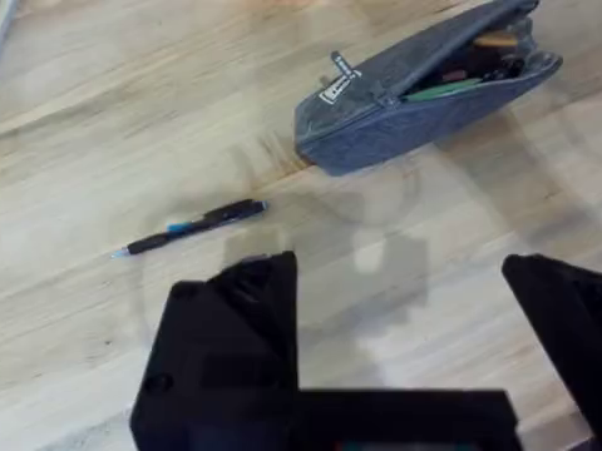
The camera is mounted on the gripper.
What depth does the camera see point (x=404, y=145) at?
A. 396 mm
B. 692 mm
A.
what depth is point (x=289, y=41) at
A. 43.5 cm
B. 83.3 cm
A.
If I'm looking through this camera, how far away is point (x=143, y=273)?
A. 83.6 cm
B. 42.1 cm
B.
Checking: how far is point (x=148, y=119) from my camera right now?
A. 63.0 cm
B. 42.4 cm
B.
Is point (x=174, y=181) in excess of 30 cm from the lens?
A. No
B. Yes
B.
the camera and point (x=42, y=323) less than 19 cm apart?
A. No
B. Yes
A.
